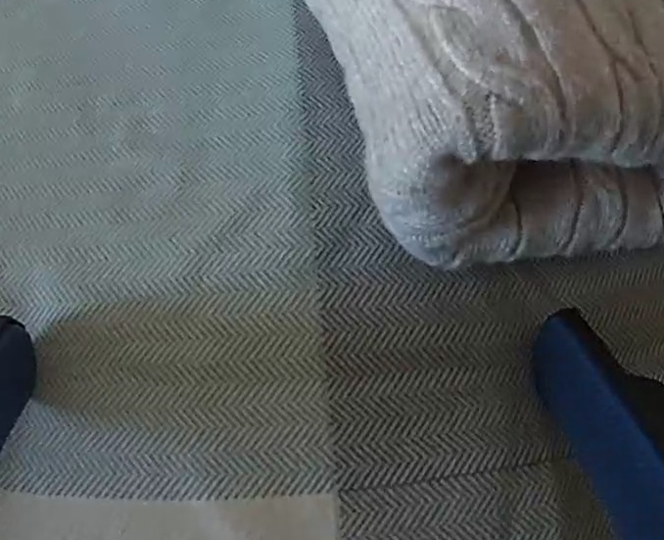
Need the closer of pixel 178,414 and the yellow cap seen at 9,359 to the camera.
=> I don't see any yellow cap in this image.
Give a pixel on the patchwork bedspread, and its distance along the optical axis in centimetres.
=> 17,67, 14 centimeters
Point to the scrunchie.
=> I don't see any scrunchie in this image.
